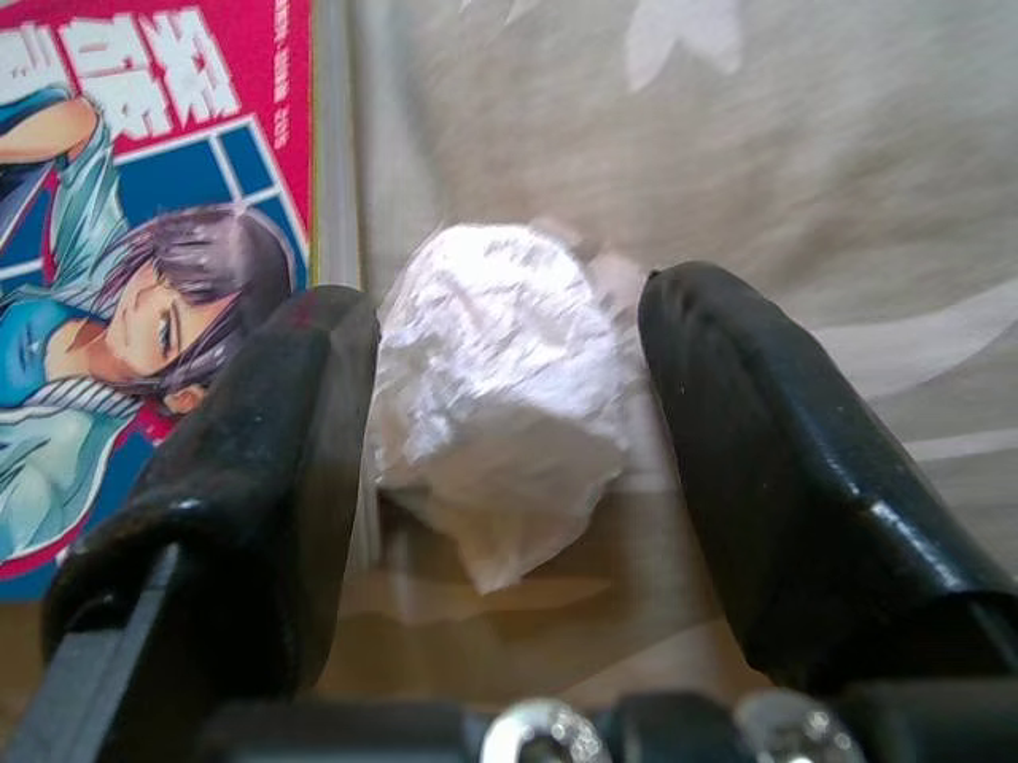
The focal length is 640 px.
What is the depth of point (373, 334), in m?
0.097
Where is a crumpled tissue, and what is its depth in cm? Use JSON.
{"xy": [495, 391], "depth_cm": 9.2}
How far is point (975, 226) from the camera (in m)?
0.097
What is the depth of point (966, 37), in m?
0.101
